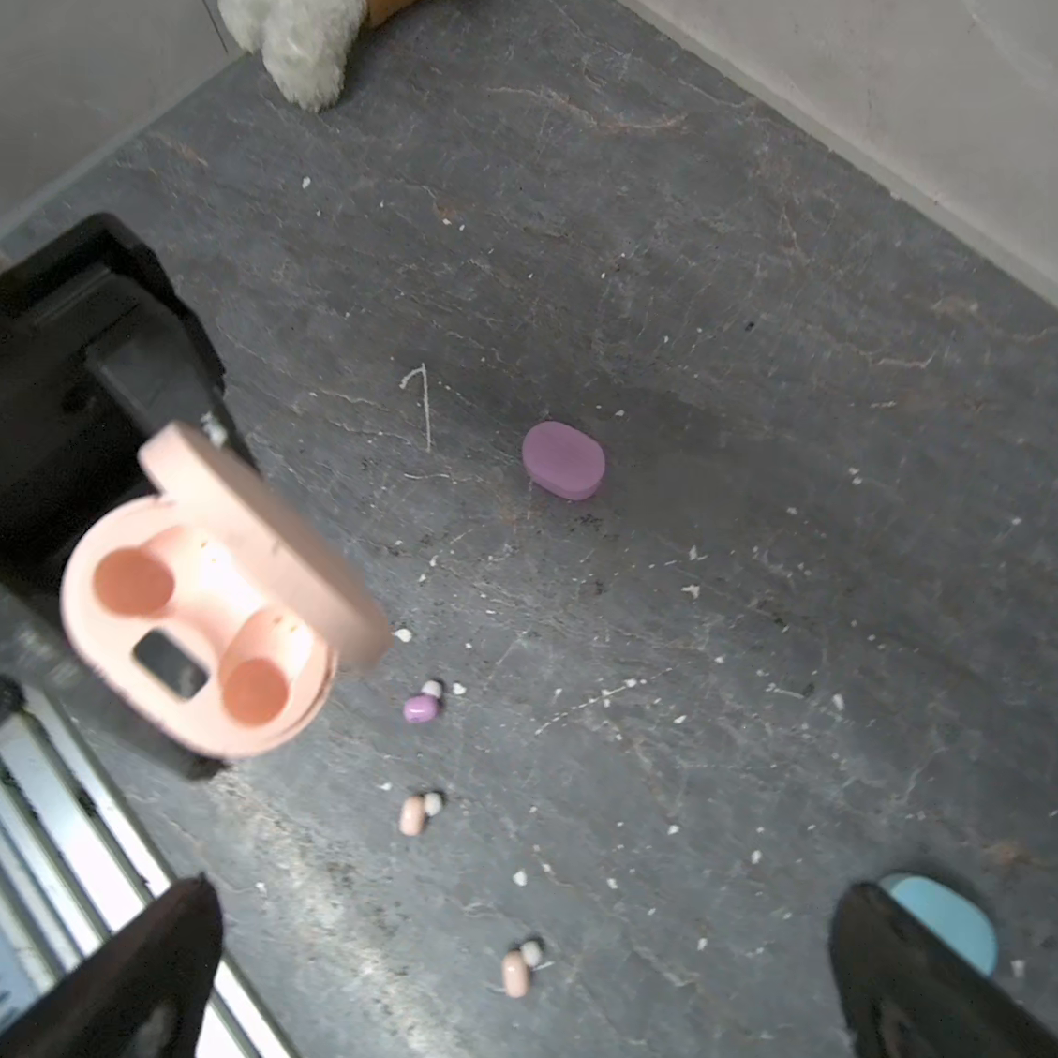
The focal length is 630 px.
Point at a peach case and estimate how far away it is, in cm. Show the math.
Position in the image: (202, 563)
Opposite edges: (112, 511), (317, 710)
Span in the image = √((317 - 112)² + (710 - 511)²) = 286 px
Actual span ≈ 5.8 cm
Distance from the camera = focal length · actual span / span in the image = 630 · 5.8 / 286 = 12.8 cm
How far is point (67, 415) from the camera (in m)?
0.149
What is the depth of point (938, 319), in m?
0.483
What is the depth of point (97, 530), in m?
0.132
